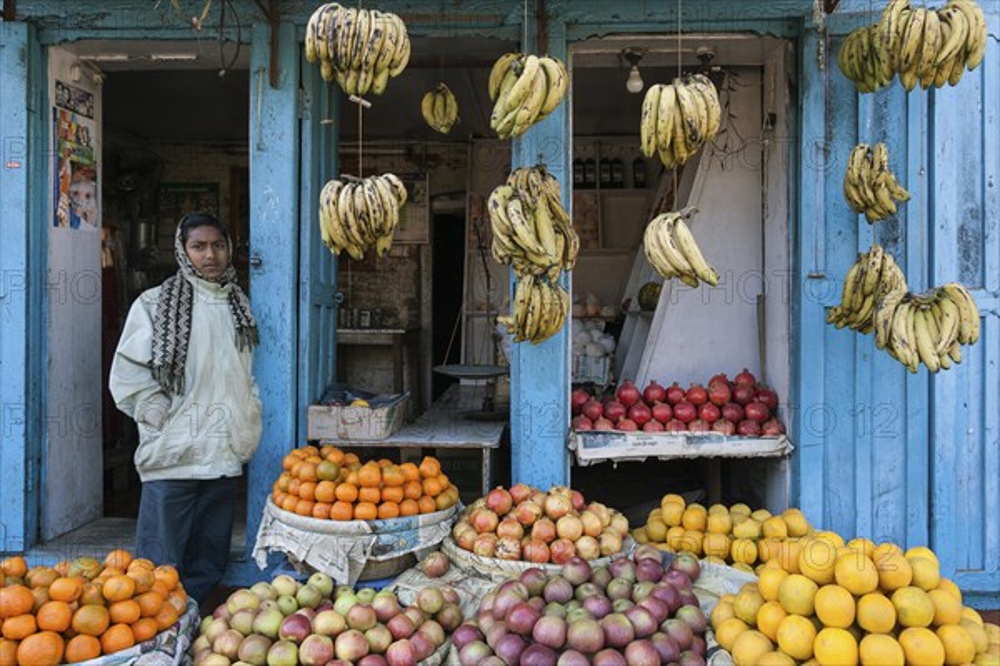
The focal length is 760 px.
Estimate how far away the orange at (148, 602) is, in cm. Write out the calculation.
Edges: (134, 599), (164, 599)
Actual span ≈ 10.2 cm
Apparent span = 164 - 134 = 30 px
Distance = focal length * actual span / apparent span = 760 * 10.2 / 30 = 258.4 cm
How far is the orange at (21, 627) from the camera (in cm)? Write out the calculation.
Edges: (0, 633), (36, 624)
Actual span ≈ 12.0 cm
Apparent span = sqrt((36 - 0)^2 + (633 - 624)^2) = 37 px
Distance = focal length * actual span / apparent span = 760 * 12.0 / 37 = 246.5 cm
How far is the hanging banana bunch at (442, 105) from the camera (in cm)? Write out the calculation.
Edges: (440, 82), (441, 133)
Actual span ≈ 26.6 cm
Apparent span = sqrt((441 - 440)^2 + (133 - 82)^2) = 51 px
Distance = focal length * actual span / apparent span = 760 * 26.6 / 51 = 396.4 cm
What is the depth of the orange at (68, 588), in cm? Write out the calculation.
Edges: (48, 589), (84, 589)
Actual span ≈ 11.9 cm
Apparent span = 84 - 48 = 36 px
Distance = focal length * actual span / apparent span = 760 * 11.9 / 36 = 251.2 cm
